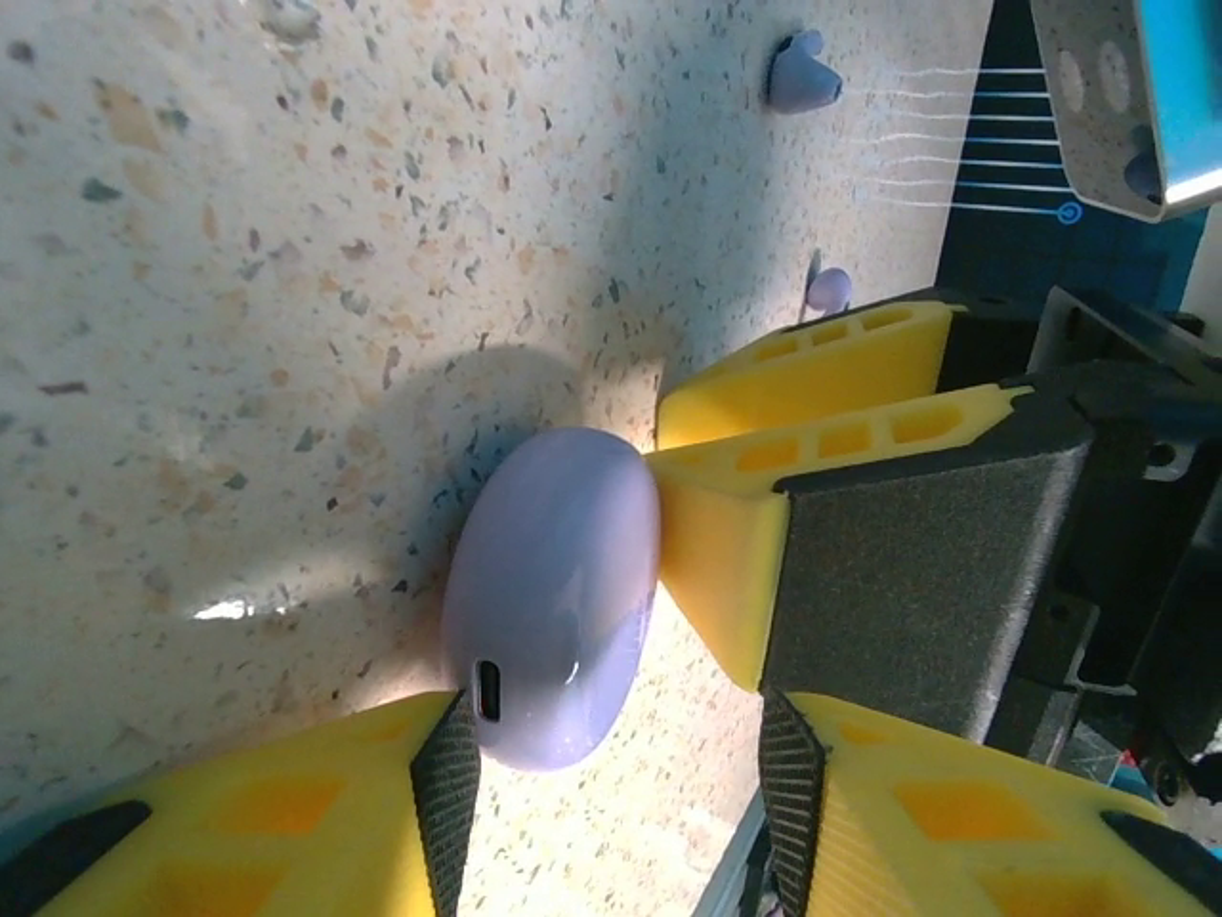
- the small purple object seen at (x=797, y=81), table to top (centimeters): 1.6
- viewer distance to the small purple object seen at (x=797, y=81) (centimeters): 17.1
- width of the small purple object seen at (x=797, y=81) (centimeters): 1.3
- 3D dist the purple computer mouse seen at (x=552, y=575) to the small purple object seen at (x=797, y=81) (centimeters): 13.8
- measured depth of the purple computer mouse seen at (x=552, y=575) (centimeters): 9.1
